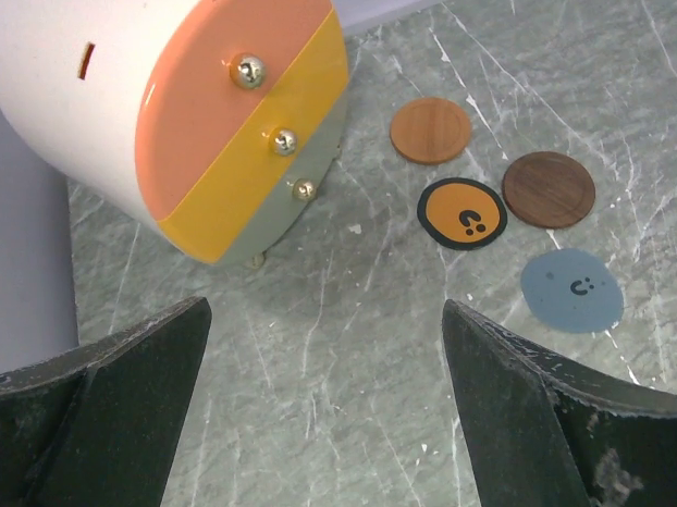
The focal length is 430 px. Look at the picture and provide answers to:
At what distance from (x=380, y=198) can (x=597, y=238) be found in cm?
22.0

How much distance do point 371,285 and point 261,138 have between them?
0.183 meters

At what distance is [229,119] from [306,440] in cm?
28.3

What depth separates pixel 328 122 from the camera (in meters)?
0.409

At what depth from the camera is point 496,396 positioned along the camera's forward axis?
98 mm

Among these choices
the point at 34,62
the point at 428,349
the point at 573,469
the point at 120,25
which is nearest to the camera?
the point at 573,469

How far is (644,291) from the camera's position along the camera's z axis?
0.389 m

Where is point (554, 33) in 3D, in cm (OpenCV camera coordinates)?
(26.3, -26.8, 51.5)

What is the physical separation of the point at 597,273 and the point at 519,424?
0.378 meters

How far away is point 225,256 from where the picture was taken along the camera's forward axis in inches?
14.47

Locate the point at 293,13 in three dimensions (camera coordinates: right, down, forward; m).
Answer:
(-0.032, -0.171, 0.303)

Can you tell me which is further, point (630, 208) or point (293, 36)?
point (630, 208)

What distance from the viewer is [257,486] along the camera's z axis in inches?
14.87

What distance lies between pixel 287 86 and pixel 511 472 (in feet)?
1.003

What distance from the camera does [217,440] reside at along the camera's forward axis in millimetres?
398

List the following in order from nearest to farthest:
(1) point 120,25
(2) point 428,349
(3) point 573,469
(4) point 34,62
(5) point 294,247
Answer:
(3) point 573,469, (1) point 120,25, (4) point 34,62, (2) point 428,349, (5) point 294,247

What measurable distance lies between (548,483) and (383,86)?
51.0cm

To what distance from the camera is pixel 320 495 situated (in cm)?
36.8

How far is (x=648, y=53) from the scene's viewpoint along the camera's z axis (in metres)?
0.484

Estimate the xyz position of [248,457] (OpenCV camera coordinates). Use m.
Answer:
(-0.083, 0.188, 0.388)

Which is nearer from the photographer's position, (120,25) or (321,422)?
(120,25)

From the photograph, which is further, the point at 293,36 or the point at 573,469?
the point at 293,36

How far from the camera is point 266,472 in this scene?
0.381m
